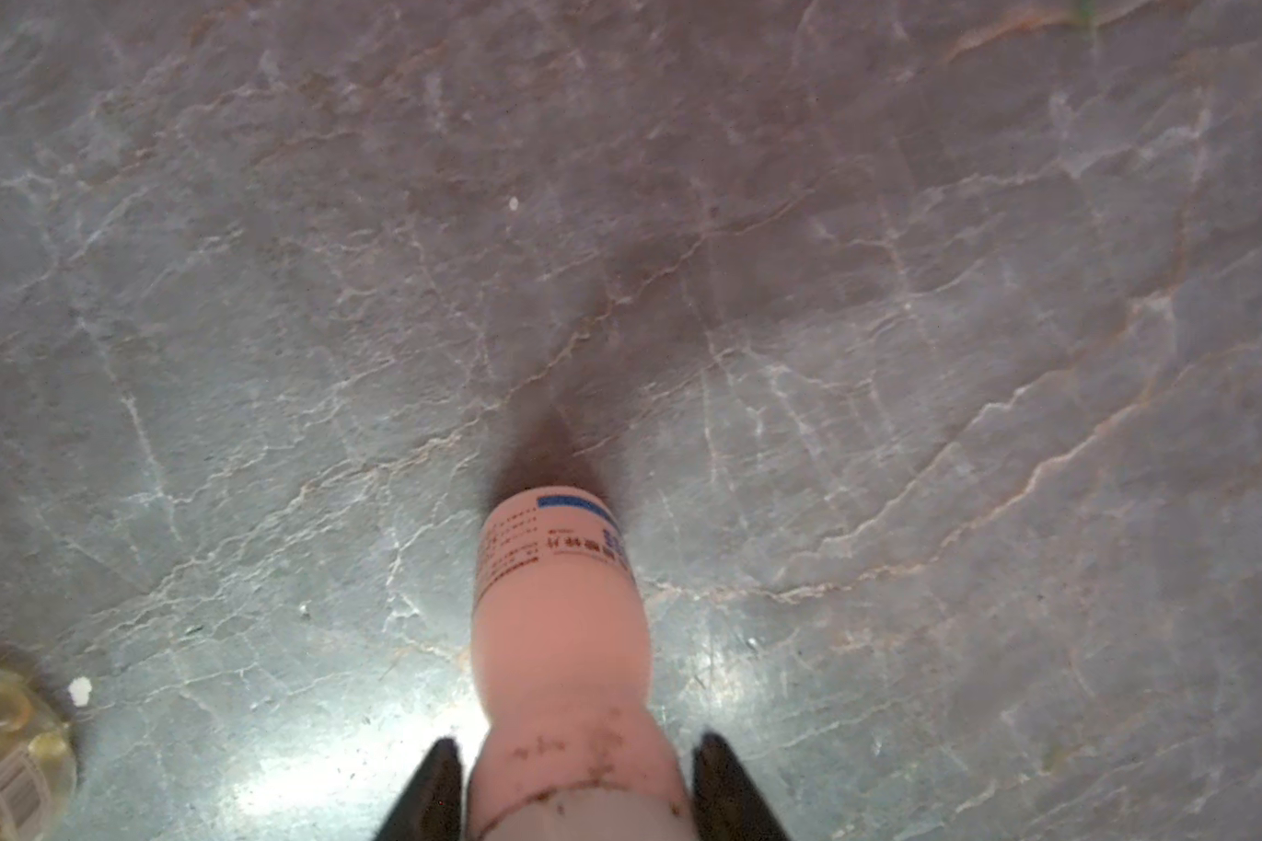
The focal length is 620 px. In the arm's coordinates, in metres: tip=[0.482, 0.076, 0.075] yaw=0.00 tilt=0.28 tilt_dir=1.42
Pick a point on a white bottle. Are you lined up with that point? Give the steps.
White bottle: at (558, 635)
Going straight down, the gripper lands at: (563, 780)
Error right in the picture: about 0.000 m
Error up in the picture: about 0.017 m
Picture right, in the arm's axes = (cos(yaw), sin(yaw)) = (cos(0.00), sin(0.00)) = (1.000, 0.000)
Picture up, in the arm's axes = (-sin(yaw), cos(yaw)) = (0.000, 1.000)
Move = error right * picture right + error up * picture up = 0.000 * (1.000, 0.000) + 0.017 * (0.000, 1.000) = (0.000, 0.017) m
Target = tip + move = (0.482, 0.076) + (0.000, 0.017) = (0.482, 0.093) m
Length of the move = sqrt(0.000^2 + 0.017^2) = 0.017 m
Lined up (within 0.02 m)? 0.017 < 0.02, so yes
